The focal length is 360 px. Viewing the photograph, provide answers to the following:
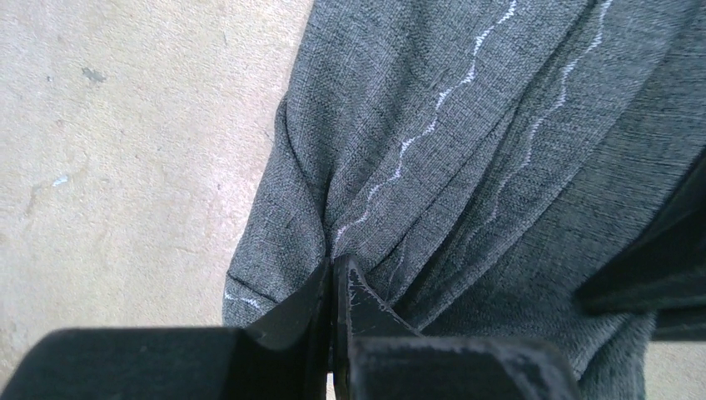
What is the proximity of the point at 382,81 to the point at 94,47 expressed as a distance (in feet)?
0.416

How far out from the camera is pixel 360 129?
5.38 inches

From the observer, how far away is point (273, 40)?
0.146 m

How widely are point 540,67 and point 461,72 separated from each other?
26 mm

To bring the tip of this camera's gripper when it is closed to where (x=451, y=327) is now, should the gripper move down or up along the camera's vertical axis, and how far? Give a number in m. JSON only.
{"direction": "down", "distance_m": 0.023}

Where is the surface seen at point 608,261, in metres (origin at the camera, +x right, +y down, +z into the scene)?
(0.077, 0.018, 0.109)

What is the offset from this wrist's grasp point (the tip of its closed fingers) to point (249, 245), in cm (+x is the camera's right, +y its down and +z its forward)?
(-3.8, -0.7, 0.2)

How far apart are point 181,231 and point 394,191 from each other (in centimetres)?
10.2

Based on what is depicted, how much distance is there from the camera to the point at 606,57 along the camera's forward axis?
0.119 m

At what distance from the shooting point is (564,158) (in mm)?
125

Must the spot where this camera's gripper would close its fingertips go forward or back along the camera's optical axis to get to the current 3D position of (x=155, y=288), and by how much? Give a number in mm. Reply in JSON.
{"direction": "forward", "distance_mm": 26}

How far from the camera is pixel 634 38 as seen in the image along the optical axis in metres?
0.118

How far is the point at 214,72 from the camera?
0.150 meters

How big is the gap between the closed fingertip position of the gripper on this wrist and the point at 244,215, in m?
0.050

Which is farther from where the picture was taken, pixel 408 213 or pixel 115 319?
pixel 115 319

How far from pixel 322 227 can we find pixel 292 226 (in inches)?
0.48

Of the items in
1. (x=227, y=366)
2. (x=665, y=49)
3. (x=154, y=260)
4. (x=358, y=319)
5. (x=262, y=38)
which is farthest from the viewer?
(x=154, y=260)

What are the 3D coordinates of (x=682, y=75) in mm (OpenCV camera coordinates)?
(107, -42, 117)

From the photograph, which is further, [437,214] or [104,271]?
[104,271]

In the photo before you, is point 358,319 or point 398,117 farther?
point 398,117

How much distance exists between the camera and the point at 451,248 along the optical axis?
0.139 meters

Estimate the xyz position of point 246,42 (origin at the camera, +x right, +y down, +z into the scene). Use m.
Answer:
(-0.046, -0.066, 0.147)

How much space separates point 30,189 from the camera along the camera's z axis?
0.558ft

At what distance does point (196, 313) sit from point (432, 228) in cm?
12.3

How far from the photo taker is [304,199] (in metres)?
0.143

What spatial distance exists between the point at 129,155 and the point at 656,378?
258mm

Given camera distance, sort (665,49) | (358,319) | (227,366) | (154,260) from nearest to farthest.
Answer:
1. (227,366)
2. (358,319)
3. (665,49)
4. (154,260)
